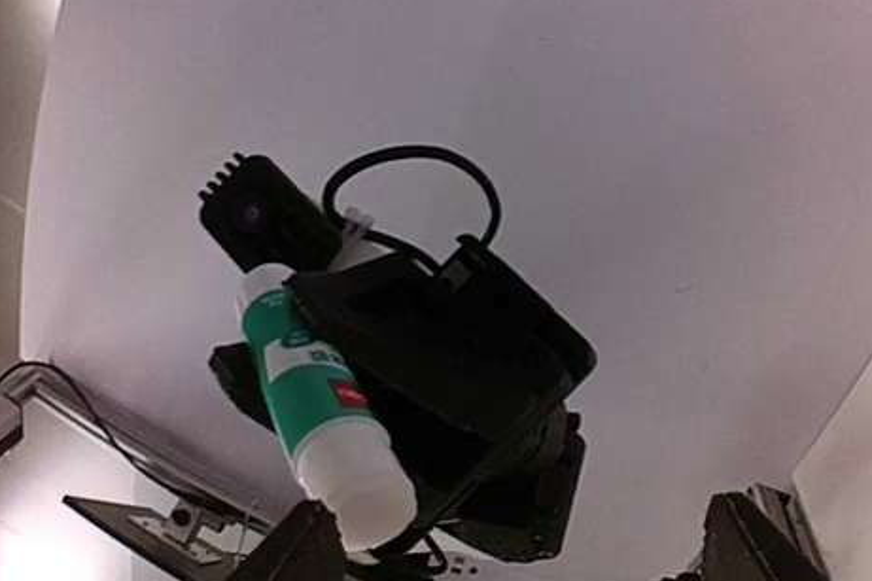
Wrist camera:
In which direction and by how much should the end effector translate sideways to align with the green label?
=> Something like 41 mm left.
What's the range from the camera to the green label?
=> Estimated at 117 mm.
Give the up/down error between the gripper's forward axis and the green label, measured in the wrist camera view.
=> About 4 mm up.
